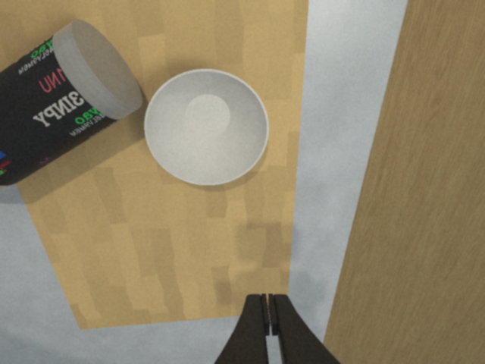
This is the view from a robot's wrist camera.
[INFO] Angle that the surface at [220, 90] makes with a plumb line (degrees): 40
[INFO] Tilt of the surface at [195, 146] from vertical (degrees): 40
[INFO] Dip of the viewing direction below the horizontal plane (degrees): 59
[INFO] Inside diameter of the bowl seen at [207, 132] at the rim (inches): 3.5
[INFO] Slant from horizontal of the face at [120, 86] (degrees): 90
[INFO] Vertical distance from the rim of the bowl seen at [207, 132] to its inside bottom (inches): 1.4
